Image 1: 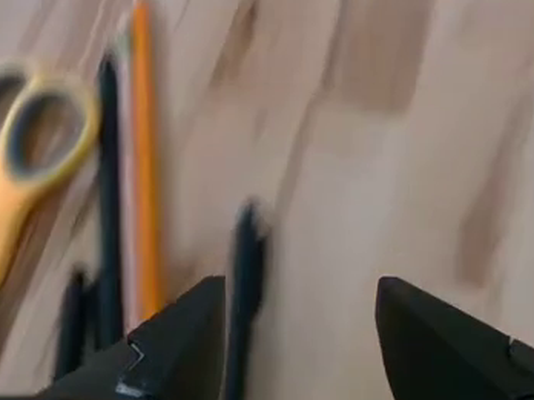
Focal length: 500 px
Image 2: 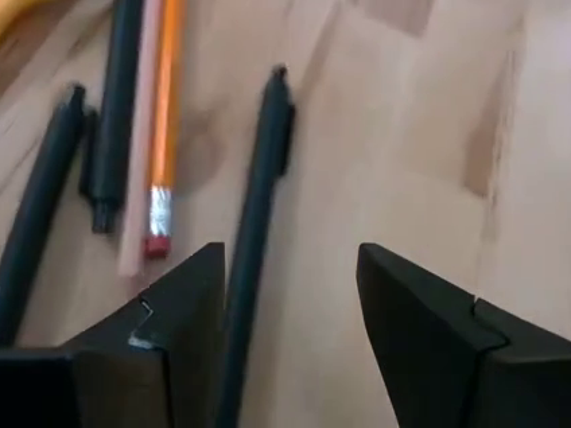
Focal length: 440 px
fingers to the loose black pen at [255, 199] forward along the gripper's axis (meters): 0.042
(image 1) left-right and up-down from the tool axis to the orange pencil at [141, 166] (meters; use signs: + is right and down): (-0.063, -0.003)
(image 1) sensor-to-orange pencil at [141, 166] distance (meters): 0.211
